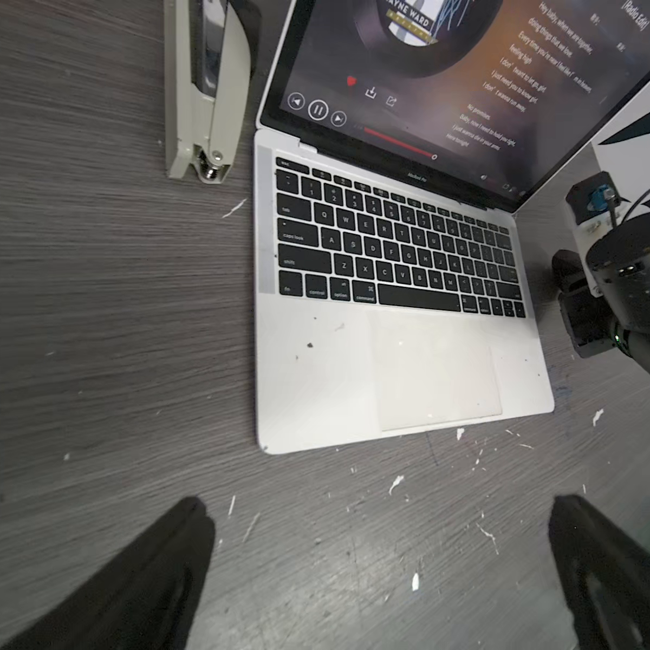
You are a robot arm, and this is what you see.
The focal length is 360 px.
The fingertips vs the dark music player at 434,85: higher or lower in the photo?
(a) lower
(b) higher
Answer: a
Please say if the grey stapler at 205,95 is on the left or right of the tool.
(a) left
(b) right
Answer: a
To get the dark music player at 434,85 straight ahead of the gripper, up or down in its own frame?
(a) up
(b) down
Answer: a
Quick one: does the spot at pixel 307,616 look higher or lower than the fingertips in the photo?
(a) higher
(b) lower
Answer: b
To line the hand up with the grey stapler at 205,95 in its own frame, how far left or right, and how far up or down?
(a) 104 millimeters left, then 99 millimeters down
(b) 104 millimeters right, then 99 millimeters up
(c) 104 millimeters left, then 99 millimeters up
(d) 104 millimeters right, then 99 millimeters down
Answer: c
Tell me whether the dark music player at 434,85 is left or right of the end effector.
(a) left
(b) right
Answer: b
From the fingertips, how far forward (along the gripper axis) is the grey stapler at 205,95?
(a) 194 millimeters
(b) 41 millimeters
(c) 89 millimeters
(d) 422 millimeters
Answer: a
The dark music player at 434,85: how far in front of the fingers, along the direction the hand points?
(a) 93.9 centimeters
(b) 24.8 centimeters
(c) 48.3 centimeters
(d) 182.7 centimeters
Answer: b
